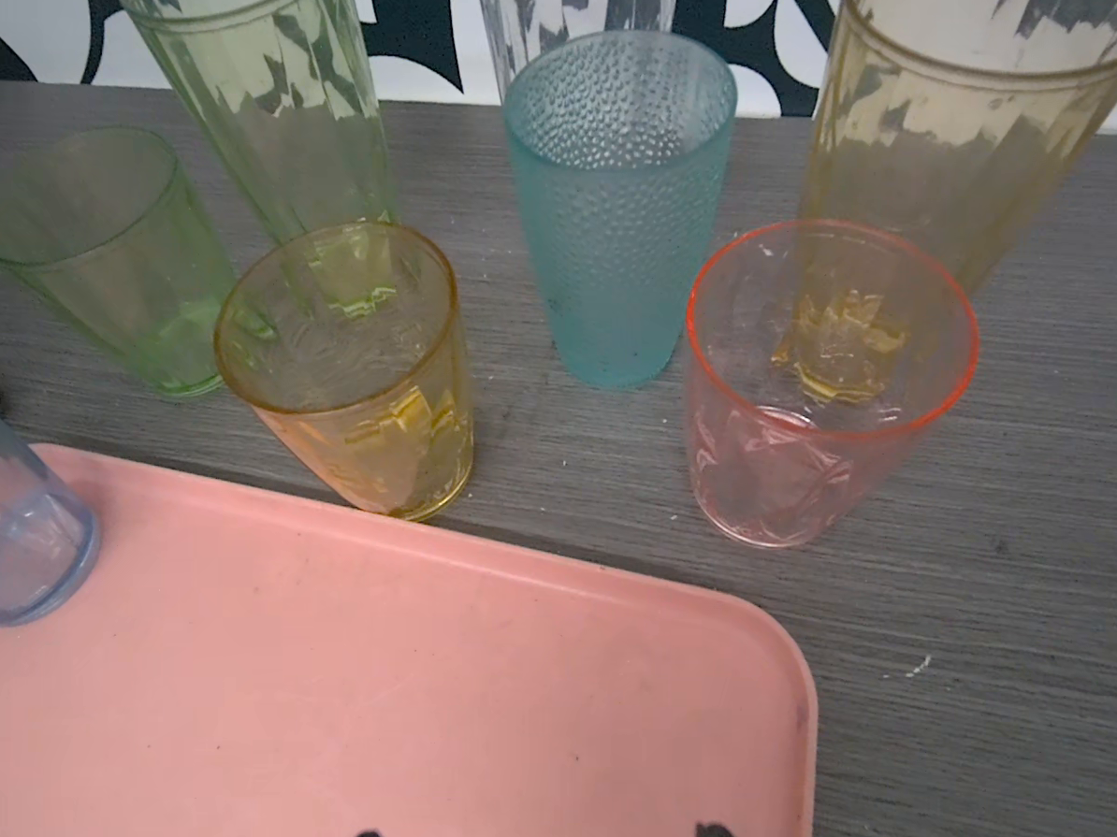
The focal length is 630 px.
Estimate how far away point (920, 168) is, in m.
0.19
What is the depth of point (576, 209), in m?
0.21
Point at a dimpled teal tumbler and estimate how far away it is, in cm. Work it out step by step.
Pixel: (622, 106)
Edges: (517, 192), (713, 221)
Apparent span = √((713 − 517)² + (221 − 192)²) = 198 px
Real span ≈ 7.1 cm
Depth = focal length × real span ÷ apparent span = 630 × 7.1 ÷ 198 = 22.6 cm
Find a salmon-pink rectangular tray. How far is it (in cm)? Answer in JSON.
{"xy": [30, 830], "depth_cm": 22.8}
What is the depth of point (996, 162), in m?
0.18
